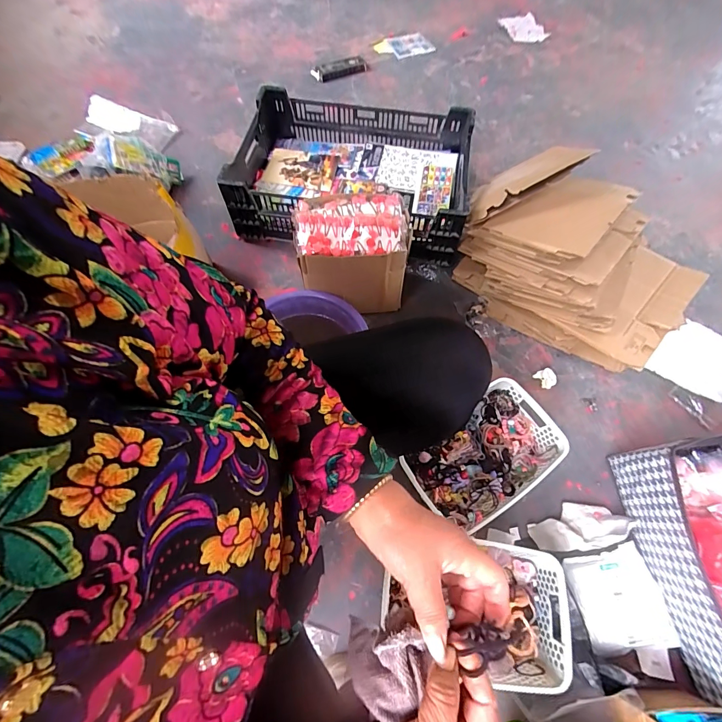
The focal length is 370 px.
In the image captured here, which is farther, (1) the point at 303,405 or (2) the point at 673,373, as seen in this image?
(2) the point at 673,373

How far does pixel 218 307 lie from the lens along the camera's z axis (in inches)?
11.20

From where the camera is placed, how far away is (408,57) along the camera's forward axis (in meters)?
1.384

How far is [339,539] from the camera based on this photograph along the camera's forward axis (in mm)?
742

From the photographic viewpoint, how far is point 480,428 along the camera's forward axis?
0.761 m

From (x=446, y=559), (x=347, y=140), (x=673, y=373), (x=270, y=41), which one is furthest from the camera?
(x=270, y=41)

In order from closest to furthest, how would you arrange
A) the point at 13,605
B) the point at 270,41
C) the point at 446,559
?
the point at 13,605, the point at 446,559, the point at 270,41

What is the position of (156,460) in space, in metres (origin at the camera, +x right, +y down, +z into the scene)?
(-0.099, 0.048, 0.182)

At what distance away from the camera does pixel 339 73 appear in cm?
133.4

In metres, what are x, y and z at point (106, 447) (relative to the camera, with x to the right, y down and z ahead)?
(-0.110, 0.038, 0.161)

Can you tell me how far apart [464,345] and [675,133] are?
4.946ft

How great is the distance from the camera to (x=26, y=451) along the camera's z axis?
14.2cm

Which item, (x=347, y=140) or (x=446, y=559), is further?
(x=347, y=140)

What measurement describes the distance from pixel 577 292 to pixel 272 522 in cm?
81.2

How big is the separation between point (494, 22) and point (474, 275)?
126.2cm

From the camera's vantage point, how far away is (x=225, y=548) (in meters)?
0.214

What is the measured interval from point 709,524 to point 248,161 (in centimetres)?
127.4

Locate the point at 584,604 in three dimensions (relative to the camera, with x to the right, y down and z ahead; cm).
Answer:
(40.3, 43.9, 67.3)

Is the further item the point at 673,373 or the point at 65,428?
the point at 673,373

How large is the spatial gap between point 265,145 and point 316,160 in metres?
0.211

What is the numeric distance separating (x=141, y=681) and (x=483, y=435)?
682 millimetres

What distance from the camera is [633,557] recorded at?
2.303 feet

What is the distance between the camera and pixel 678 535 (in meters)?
0.597
